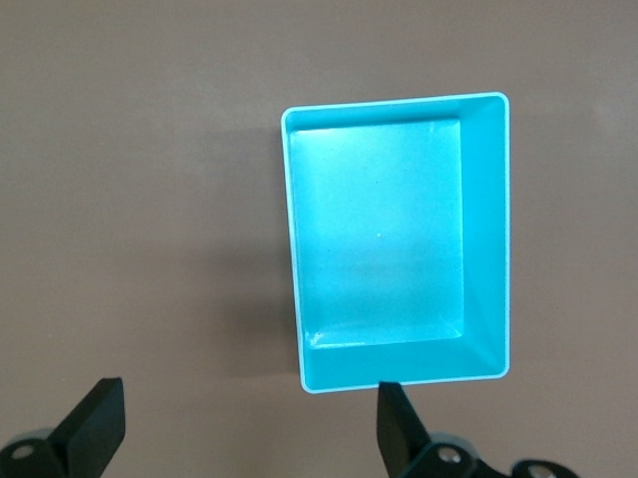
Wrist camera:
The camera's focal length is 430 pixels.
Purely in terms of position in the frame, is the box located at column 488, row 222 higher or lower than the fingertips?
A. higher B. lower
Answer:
A.
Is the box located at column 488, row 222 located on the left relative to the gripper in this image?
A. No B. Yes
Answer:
A.
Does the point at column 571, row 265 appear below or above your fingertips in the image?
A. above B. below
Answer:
A.
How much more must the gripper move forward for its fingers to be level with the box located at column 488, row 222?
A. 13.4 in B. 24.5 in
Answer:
A.
